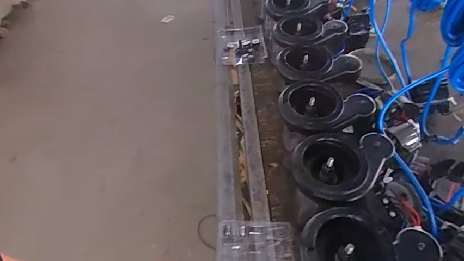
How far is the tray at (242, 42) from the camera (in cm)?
99.3
